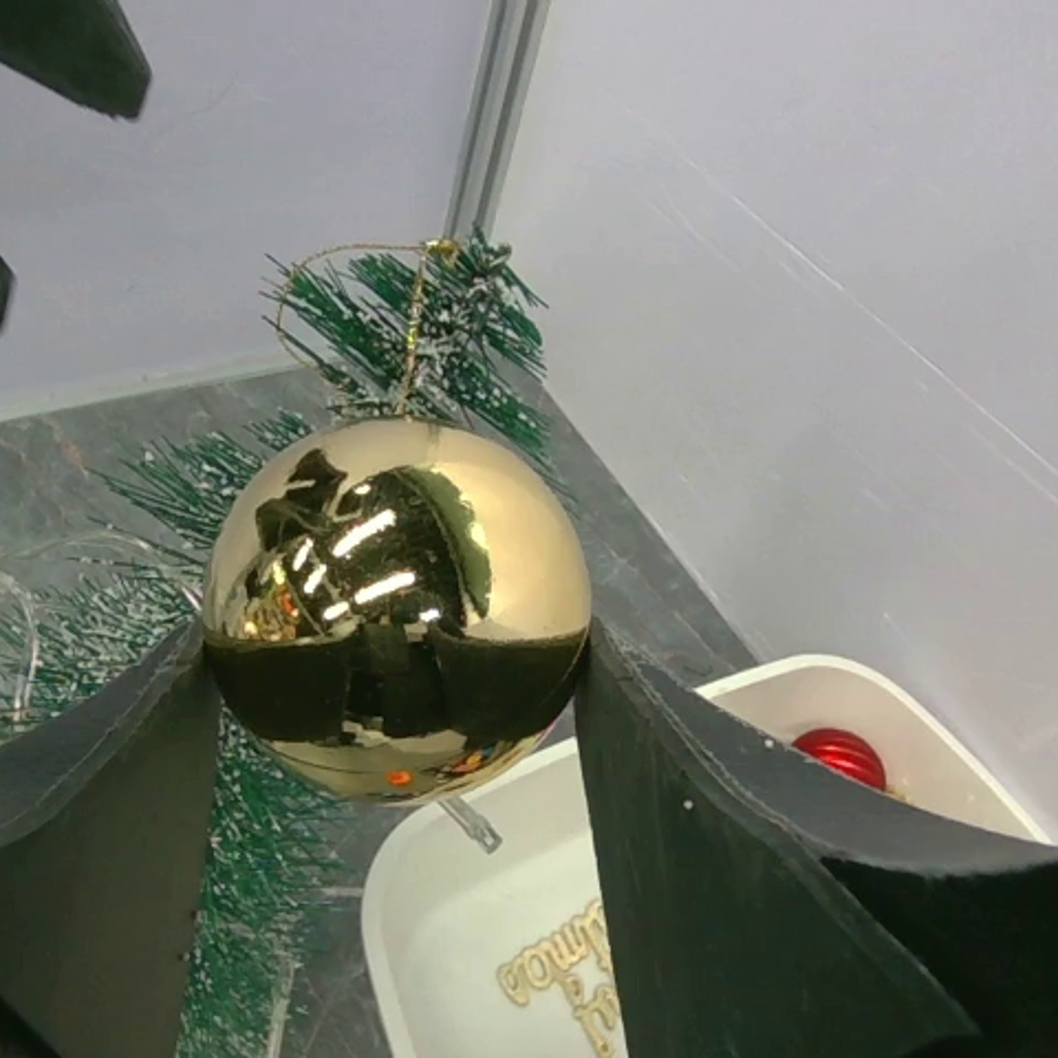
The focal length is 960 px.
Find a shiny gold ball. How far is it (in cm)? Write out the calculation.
Pixel: (397, 578)
Edges: (203, 610), (589, 610)
Size in pixels = 589 - 203 = 386 px
Actual size ≈ 5.3 cm
Depth = focal length * actual size / size in pixels = 960 * 5.3 / 386 = 13.2 cm
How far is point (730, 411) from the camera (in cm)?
62.2
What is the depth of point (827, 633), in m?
0.596
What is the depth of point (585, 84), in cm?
66.7
